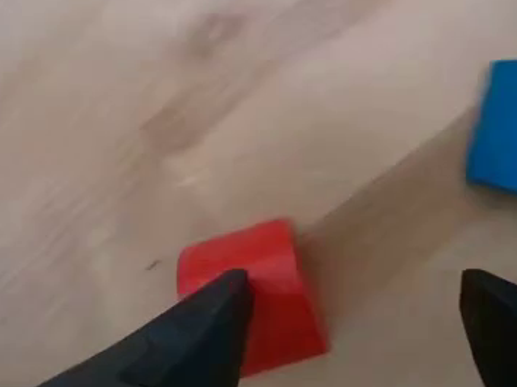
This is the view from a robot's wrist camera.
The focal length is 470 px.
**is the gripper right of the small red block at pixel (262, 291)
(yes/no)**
Yes

